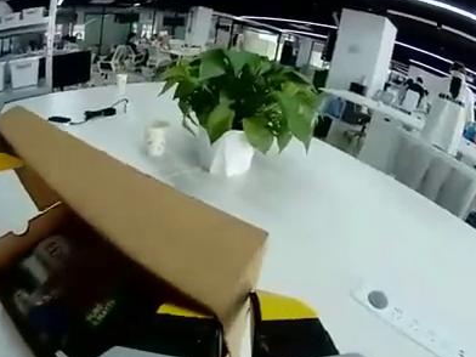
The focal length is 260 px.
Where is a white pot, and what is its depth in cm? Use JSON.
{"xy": [227, 157], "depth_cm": 59.6}
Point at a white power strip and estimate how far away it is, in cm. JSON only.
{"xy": [378, 301], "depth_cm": 33.8}
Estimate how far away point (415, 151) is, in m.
0.84
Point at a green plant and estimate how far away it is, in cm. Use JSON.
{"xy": [232, 89], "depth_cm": 50.5}
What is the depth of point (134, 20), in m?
5.39
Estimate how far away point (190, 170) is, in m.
0.62
